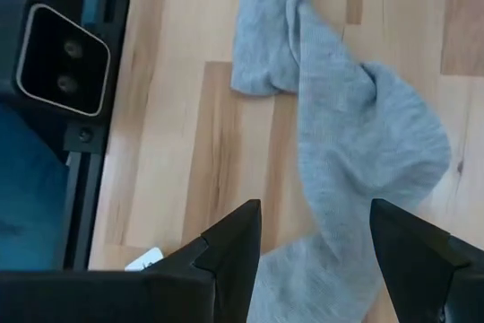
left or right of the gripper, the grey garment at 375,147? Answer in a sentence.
For alignment with the grey garment at 375,147, the direction of travel is right.

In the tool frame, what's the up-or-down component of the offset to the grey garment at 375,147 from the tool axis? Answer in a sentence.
The up/down offset of the grey garment at 375,147 from the tool axis, in the gripper frame, is 1.6 cm up.

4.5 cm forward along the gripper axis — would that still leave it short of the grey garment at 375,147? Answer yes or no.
no

